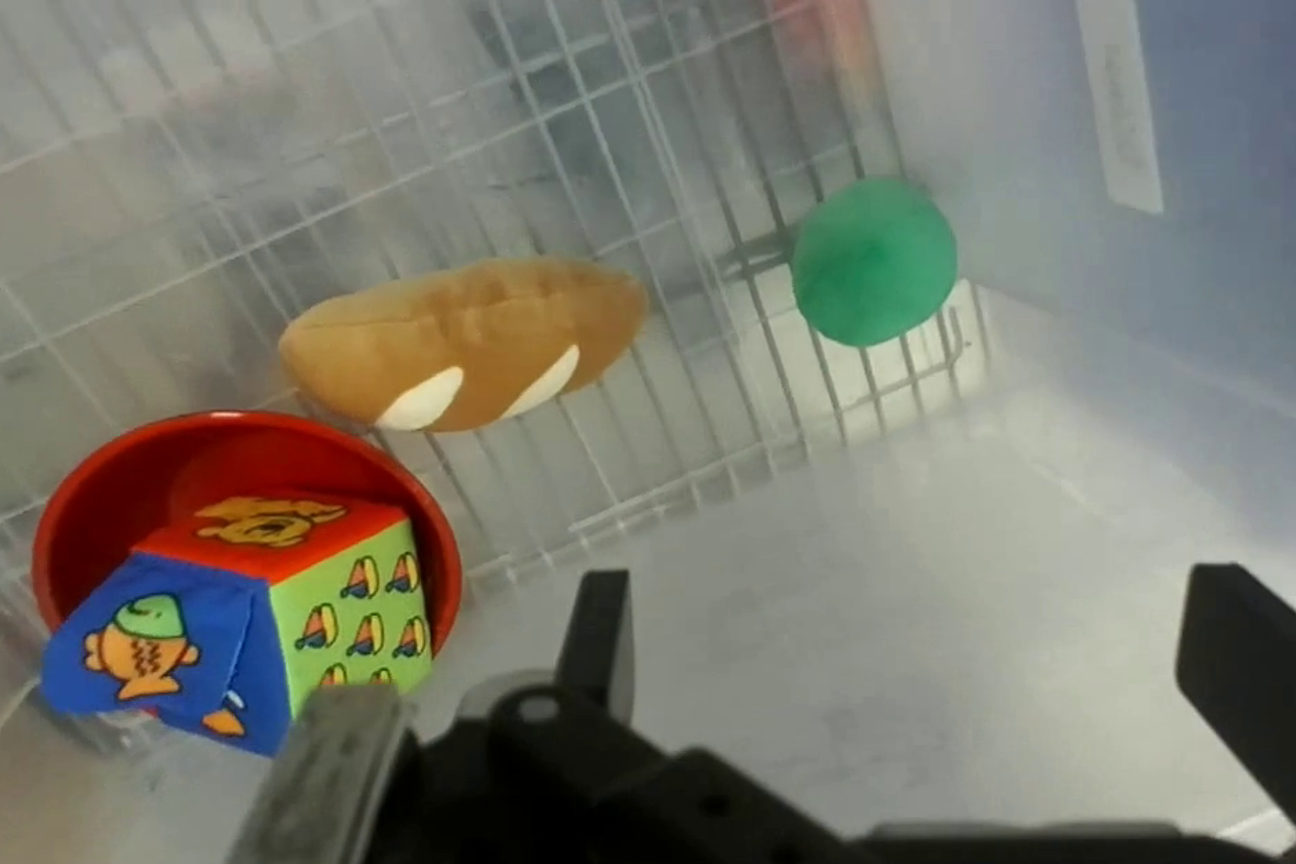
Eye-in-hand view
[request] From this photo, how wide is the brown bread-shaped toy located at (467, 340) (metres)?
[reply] 0.062 metres.
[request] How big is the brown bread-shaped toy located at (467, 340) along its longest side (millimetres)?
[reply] 141 millimetres.
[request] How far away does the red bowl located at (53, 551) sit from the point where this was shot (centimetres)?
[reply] 39.3 centimetres.
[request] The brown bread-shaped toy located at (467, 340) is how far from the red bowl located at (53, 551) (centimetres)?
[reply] 18.1 centimetres.
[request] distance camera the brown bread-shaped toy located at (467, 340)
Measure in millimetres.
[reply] 390 millimetres.
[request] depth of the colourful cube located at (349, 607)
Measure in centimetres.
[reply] 39.6 centimetres.
